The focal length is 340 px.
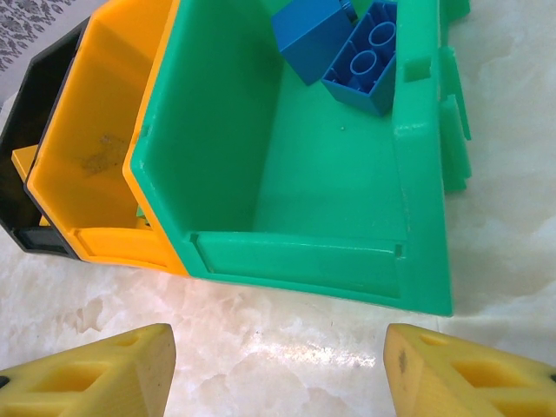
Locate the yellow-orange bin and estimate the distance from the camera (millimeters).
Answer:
[96,174], 246 millimeters

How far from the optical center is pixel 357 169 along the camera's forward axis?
17.3 centimetres

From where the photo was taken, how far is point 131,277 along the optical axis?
0.856 ft

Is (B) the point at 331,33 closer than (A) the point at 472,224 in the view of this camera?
No

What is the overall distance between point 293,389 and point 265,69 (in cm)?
17.9

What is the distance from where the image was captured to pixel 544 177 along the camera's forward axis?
0.128 meters

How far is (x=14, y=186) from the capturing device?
0.306 m

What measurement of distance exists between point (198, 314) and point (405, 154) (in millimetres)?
168

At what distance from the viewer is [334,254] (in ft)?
0.398

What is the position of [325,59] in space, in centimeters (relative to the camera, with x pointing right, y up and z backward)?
(2.7, 8.7, -19.4)

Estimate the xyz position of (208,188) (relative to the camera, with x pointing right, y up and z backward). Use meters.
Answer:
(-0.035, 0.011, -0.169)

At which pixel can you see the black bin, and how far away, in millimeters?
[35, 104], 320 millimeters

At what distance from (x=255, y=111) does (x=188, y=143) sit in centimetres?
5.8

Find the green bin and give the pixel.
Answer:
[295, 261]

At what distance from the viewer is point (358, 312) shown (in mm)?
154

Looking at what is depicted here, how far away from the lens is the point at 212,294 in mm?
208

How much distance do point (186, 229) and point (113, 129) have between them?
0.145 metres

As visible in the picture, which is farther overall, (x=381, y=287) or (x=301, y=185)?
(x=301, y=185)

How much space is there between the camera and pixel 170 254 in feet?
0.568
